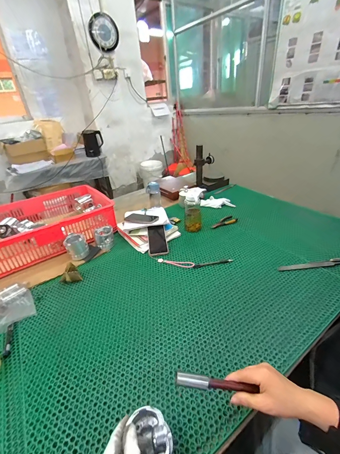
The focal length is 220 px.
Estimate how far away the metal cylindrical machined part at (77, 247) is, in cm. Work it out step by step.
Opposite edges: (76, 233), (76, 261)
Actual size across the view ≈ 11.7 cm
Apparent size = 261 - 233 = 28 px
Depth = focal length · actual size / apparent size = 220 · 11.7 / 28 = 91.9 cm
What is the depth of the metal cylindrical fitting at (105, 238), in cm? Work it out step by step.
Opposite edges: (104, 226), (104, 251)
Actual size across the view ≈ 11.3 cm
Apparent size = 251 - 226 = 25 px
Depth = focal length · actual size / apparent size = 220 · 11.3 / 25 = 99.4 cm
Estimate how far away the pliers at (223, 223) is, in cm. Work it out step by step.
Opposite edges: (211, 226), (238, 219)
Actual size across the view ≈ 13.5 cm
Apparent size = √((238 - 211)² + (226 - 219)²) = 28 px
Depth = focal length · actual size / apparent size = 220 · 13.5 / 28 = 106.1 cm
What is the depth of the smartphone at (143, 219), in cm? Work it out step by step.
Opposite edges: (124, 218), (158, 218)
Actual size across the view ≈ 16.8 cm
Apparent size = 158 - 124 = 34 px
Depth = focal length · actual size / apparent size = 220 · 16.8 / 34 = 108.7 cm
